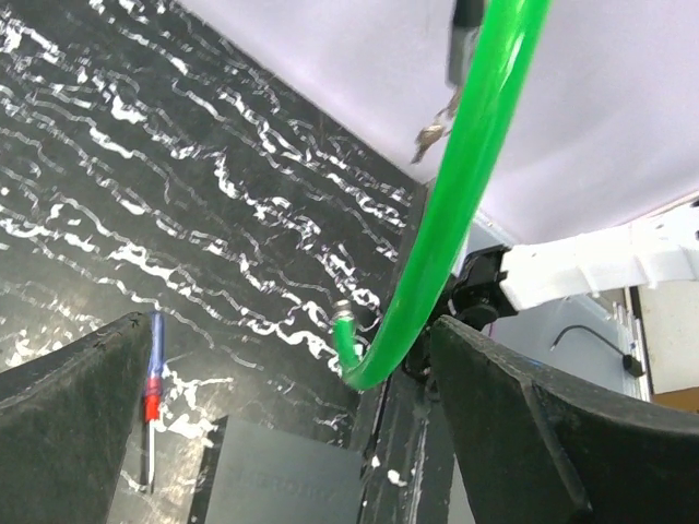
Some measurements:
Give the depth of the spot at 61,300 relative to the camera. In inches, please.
Approximately 16.2 in.
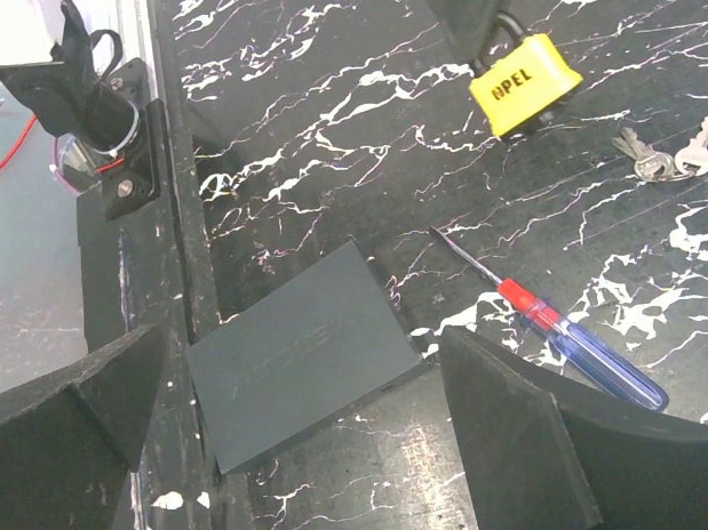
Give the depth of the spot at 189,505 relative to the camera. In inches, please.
Approximately 14.3 in.
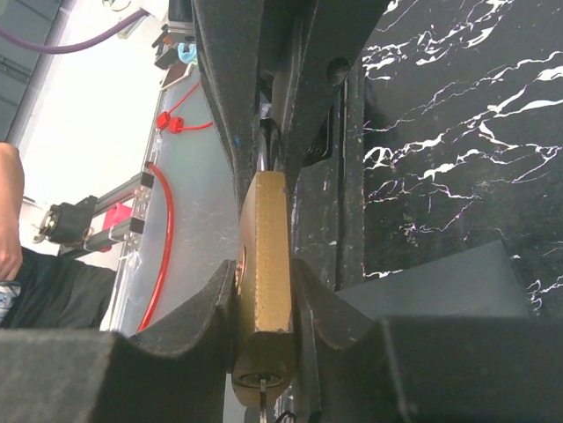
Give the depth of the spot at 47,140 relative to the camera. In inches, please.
Approximately 77.5 in.
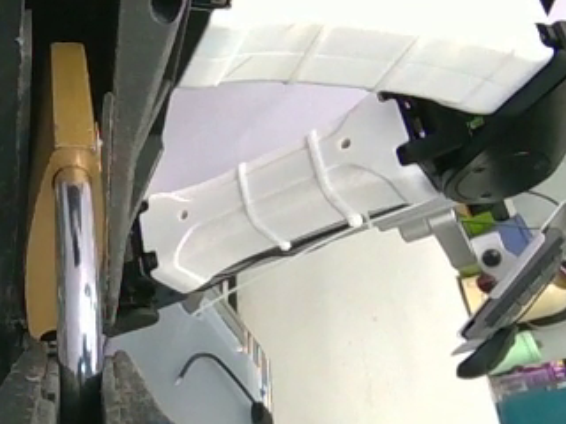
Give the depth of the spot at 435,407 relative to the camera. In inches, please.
Approximately 106.0 in.
